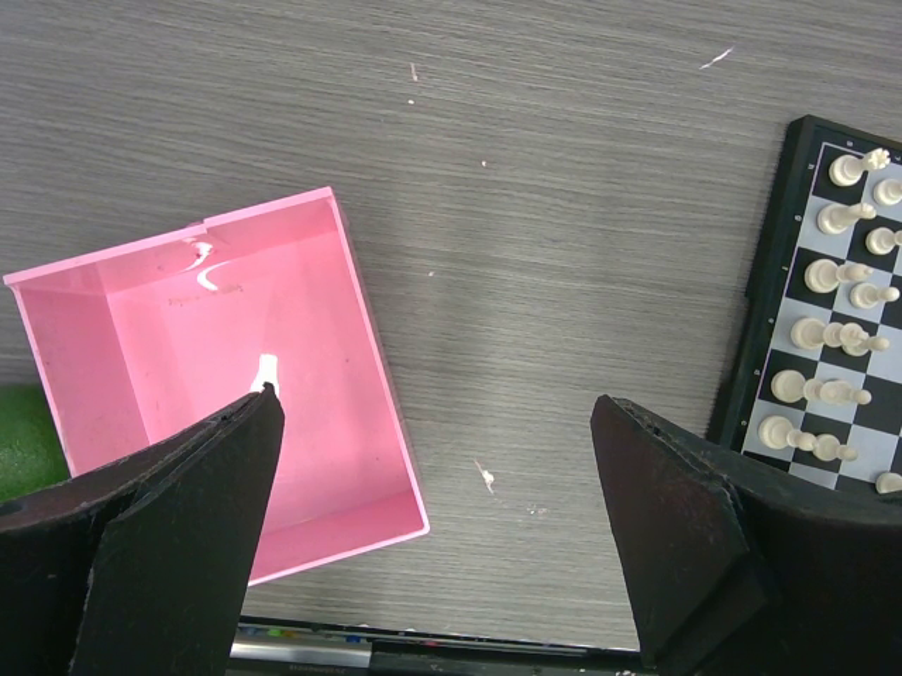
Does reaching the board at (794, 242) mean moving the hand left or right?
Hmm, right.
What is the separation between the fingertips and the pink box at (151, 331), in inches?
9.3 inches from the fingertips.
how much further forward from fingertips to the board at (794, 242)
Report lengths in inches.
Approximately 6.7 inches.
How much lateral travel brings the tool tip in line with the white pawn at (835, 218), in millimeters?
Should be 231 millimeters to the right.
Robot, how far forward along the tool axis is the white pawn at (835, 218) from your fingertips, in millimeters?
It's 179 millimeters.
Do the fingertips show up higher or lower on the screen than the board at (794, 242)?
In the image, the fingertips appear lower than the board at (794, 242).
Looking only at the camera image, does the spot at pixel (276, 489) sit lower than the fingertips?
Yes.
